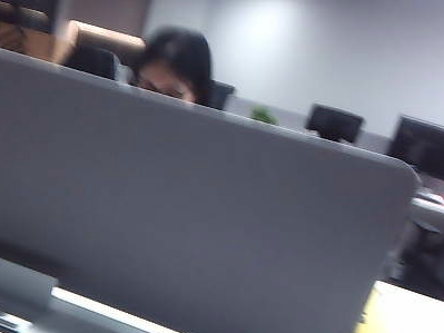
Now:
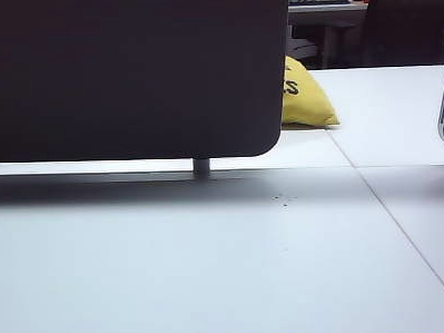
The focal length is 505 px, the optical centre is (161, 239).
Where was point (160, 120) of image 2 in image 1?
[234, 320]
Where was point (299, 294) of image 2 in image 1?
out of view
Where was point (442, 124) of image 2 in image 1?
out of view
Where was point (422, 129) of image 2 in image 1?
out of view
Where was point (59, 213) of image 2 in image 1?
out of view
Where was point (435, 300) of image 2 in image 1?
out of view
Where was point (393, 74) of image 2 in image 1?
out of view
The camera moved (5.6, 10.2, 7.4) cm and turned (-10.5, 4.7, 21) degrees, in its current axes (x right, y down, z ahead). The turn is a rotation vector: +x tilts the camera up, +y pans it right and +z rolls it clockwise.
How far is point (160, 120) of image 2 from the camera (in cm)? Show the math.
Same point in image 1: (234, 320)
Lens distortion: small
Without the rotation = (234, 320) rotated by (10.5, -4.7, -21) degrees = (200, 205)
Shift in y = 205 - 120 = 85 px
Pixels from centre = 205 - 239 = -34 px
Depth = (focal length * move down - pixels from centre * move ahead) / shift = (505 * 10.2 - (-34) * 7.4) / 85 = (5151 - (-251.6)) / 85 = 5402.6 / 85 = 63.6 cm
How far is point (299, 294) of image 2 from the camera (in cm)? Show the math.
Same point in image 1: out of view, so can't triangulate
Depth by eye ~ 41.9 cm
